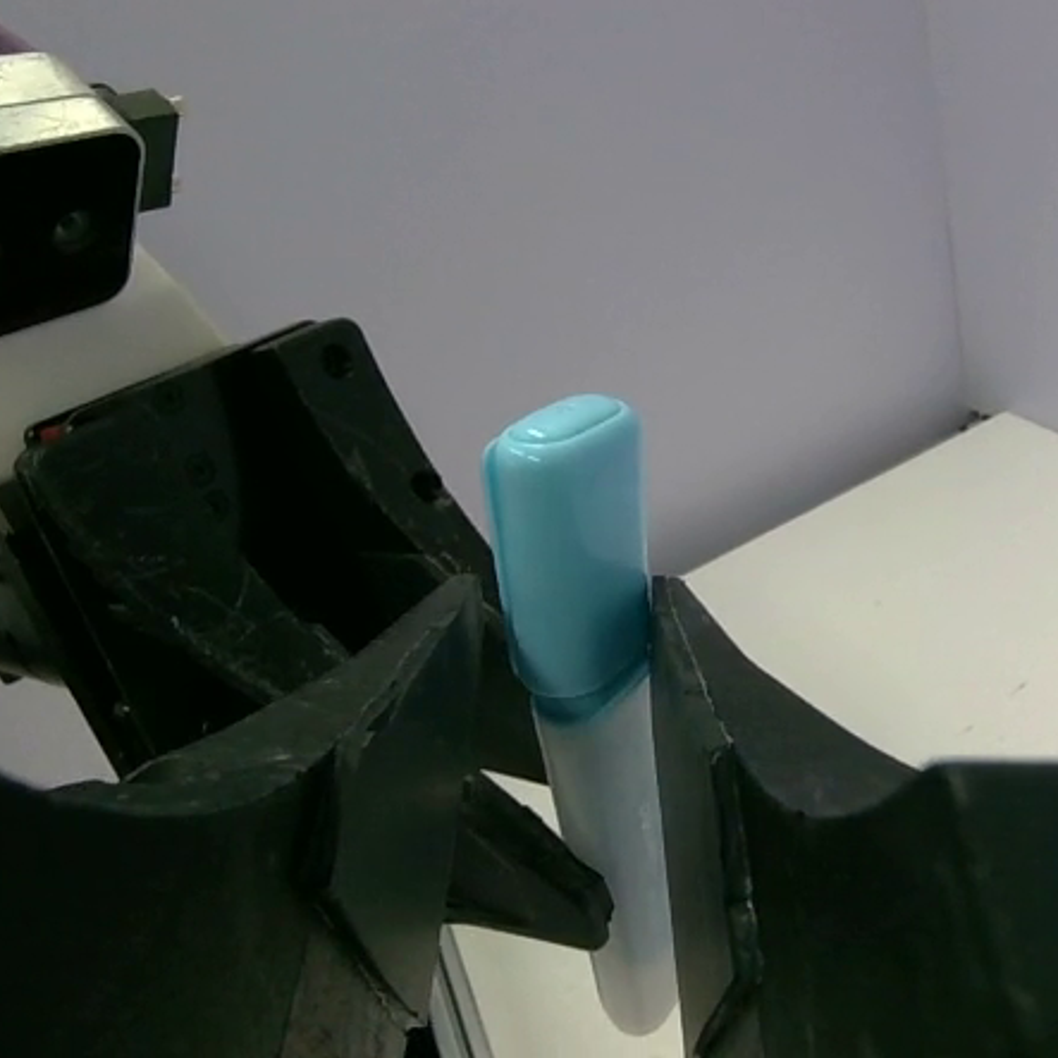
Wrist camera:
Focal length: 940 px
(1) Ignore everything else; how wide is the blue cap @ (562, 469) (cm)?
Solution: 2.2cm
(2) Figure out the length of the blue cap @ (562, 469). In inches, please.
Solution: Estimated 1.9in.
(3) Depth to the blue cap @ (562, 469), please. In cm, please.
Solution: That's 12.7cm.
